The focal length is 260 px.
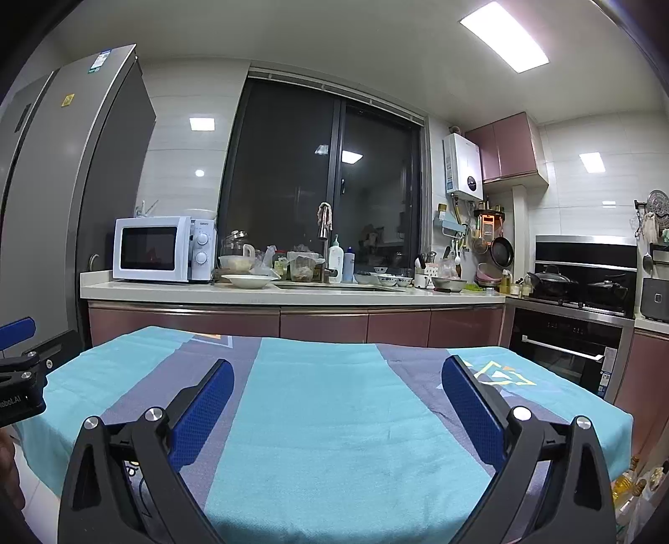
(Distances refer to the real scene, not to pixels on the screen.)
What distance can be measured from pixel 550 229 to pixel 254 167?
2.311 meters

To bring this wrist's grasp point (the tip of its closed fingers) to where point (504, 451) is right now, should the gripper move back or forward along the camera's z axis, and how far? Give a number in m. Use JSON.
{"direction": "back", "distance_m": 0.075}

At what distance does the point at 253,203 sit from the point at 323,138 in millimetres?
694

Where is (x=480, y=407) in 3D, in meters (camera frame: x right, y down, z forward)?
(0.050, 0.041, 0.072)

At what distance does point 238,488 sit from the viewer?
158 mm

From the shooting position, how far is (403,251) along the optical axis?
1988 mm

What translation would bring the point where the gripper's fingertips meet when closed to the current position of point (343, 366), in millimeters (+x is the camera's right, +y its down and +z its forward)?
(15, 106, 338)

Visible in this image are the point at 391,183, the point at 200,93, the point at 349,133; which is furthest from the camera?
the point at 391,183

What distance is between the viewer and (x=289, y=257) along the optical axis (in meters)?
1.383

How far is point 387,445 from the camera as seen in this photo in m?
0.239

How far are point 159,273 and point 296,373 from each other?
30.08 inches

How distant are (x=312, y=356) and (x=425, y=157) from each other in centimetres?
203.2

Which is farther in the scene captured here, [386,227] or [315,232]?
[386,227]

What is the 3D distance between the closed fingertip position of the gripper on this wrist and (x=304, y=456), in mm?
159

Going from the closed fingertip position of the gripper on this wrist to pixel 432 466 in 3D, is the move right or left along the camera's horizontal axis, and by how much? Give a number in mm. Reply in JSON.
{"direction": "right", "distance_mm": 95}

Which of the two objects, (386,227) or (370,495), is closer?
(370,495)

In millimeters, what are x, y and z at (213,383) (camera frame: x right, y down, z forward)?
(-48, 37, 88)

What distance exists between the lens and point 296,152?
1519mm

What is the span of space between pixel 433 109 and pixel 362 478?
8.194 feet

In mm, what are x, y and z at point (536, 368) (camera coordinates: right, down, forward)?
(446, 173, 421)

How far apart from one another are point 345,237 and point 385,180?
59.6 cm

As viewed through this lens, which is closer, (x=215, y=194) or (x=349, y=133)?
(x=215, y=194)

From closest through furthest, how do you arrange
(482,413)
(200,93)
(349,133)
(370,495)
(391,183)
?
(482,413), (370,495), (200,93), (349,133), (391,183)

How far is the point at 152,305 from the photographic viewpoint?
69.0cm

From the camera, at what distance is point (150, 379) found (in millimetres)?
305

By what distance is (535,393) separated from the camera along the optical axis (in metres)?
0.314

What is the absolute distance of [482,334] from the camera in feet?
4.575
